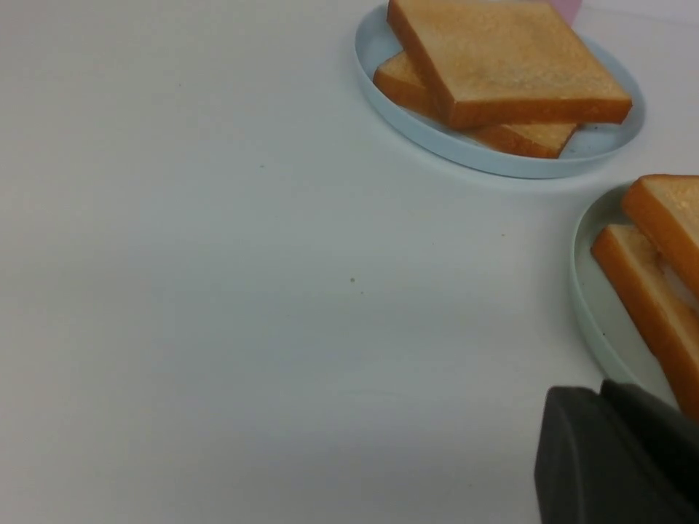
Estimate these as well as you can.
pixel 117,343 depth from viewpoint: 0.26 metres
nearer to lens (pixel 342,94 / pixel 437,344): Pixel 437,344
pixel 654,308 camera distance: 0.29 metres
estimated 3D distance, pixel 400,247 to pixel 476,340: 0.06 metres
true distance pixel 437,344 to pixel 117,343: 0.13 metres
